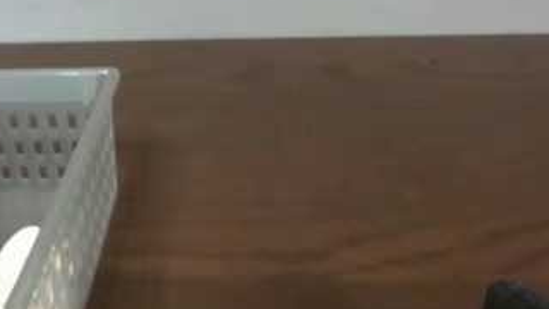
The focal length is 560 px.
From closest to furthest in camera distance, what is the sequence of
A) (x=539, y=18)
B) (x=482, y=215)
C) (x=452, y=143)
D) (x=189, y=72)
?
1. (x=482, y=215)
2. (x=452, y=143)
3. (x=189, y=72)
4. (x=539, y=18)

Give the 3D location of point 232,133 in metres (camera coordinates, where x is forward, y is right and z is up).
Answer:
(0.452, -0.035, 0.018)

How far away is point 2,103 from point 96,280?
0.131m

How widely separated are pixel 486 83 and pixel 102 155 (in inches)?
14.42

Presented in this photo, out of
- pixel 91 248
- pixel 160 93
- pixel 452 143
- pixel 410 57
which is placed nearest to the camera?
pixel 91 248

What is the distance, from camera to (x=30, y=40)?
1.958ft

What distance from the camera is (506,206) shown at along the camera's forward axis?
15.19 inches

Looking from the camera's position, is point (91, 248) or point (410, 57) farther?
point (410, 57)

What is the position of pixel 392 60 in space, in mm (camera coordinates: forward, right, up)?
(566, 116, 94)

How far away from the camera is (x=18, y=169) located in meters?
0.369

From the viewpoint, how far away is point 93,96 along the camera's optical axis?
0.342 meters

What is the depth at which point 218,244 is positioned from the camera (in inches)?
13.68

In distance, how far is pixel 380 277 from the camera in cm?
33.2

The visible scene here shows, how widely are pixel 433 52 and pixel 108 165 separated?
1.227 feet

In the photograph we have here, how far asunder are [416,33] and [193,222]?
1.235 ft

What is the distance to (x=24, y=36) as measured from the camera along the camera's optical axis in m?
0.595

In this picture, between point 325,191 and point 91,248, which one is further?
point 325,191

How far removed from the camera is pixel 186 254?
1.114 feet

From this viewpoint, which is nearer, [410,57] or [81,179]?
[81,179]

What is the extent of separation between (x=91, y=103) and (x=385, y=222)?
0.202 m

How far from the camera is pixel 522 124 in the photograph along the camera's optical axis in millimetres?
470

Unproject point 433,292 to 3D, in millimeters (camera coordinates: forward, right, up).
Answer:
(324, 86, -76)

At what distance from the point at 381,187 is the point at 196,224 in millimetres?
132
